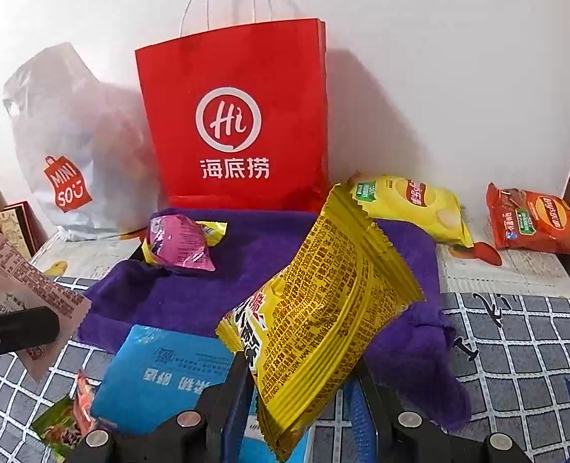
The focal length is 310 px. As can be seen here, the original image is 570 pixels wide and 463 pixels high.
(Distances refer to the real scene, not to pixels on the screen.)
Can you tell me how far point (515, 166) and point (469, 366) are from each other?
1.236ft

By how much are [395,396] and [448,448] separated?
2.8 cm

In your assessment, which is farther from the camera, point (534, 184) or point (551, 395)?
point (534, 184)

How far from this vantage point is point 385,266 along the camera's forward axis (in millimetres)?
85

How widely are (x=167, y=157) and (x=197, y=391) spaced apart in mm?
323

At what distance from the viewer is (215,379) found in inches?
6.89

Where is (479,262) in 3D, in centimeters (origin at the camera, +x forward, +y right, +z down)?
(34.2, 25.0, 3.2)

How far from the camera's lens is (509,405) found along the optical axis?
0.18m

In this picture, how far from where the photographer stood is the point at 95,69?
42.6 cm

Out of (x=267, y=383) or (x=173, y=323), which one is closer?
(x=267, y=383)

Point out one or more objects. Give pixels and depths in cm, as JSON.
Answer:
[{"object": "yellow chip bag", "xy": [414, 207], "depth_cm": 38.6}, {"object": "blue packet", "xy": [162, 383], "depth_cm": 17.4}, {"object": "red chip bag", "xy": [532, 222], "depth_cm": 35.6}, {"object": "yellow snack bag", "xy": [323, 302], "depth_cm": 8.2}]

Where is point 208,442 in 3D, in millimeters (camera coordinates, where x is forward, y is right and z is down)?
(64, -20, 52)

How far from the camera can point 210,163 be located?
393mm

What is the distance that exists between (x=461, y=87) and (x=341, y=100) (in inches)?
7.24

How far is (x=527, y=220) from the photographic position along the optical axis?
1.176 ft

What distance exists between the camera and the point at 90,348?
264mm

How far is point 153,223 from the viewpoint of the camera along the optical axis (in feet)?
1.16

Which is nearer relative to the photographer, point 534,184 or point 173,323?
point 173,323
